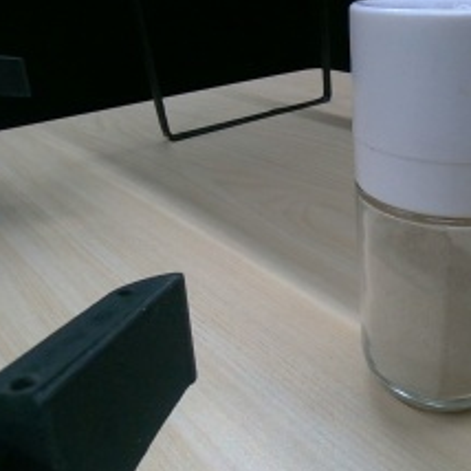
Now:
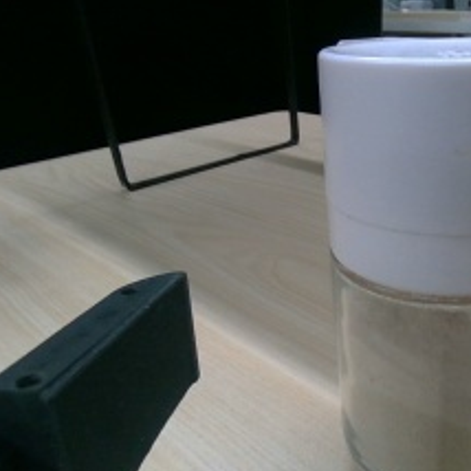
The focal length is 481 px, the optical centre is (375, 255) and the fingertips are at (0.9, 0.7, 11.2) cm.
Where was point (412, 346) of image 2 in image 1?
[422, 263]
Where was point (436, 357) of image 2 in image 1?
[442, 273]
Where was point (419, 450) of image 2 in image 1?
[423, 358]
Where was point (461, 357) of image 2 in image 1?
[463, 273]
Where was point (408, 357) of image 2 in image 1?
[418, 273]
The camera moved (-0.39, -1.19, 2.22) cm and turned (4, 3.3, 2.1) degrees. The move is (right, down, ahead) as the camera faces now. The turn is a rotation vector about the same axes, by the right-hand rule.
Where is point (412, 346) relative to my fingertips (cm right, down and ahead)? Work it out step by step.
Match in image 1: (422, 263)
Lens distortion: small
Without the rotation = (422, 263) rotated by (-4, -3.3, -2.1) degrees = (395, 295)
Shift in y = 295 - 346 = -51 px
Pixels from centre = 295 - 255 = 40 px
Depth = (focal length × move down - pixels from centre × move ahead) / shift = (481 × (-1.19) - 40 × 2.22) / (-51) = (-572.39 - 88.8) / (-51) = -661.19 / (-51) = 13.0 cm
Right of the camera = (x - centre x) × depth / focal length = (412 - 375) × 13.0 / 481 = 1.0 cm
Down from the camera = (y - centre y) × depth / focal length = (346 - 255) × 13.0 / 481 = 2.5 cm
From the fingertips = (right, down, depth) - fingertips = (1.0, 2.5, 13.0) - (0.9, 0.7, 11.2) = (0.1, 1.8, 1.8) cm
Would closing now pinch that exact spot? no
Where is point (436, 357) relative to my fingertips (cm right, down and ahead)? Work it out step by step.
Match in image 1: (442, 273)
Lens distortion: small
Without the rotation = (442, 273) rotated by (-4, -3.3, -2.1) degrees = (415, 305)
Shift in y = 305 - 357 = -52 px
Pixels from centre = 305 - 255 = 50 px
Depth = (focal length × move down - pixels from centre × move ahead) / shift = (481 × (-1.19) - 50 × 2.22) / (-52) = (-572.39 - 111) / (-52) = -683.39 / (-52) = 13.1 cm
Right of the camera = (x - centre x) × depth / focal length = (436 - 375) × 13.1 / 481 = 1.7 cm
Down from the camera = (y - centre y) × depth / focal length = (357 - 255) × 13.1 / 481 = 2.8 cm
From the fingertips = (right, down, depth) - fingertips = (1.7, 2.8, 13.1) - (0.9, 0.7, 11.2) = (0.8, 2.1, 1.9) cm
Would closing now pinch that exact spot? no
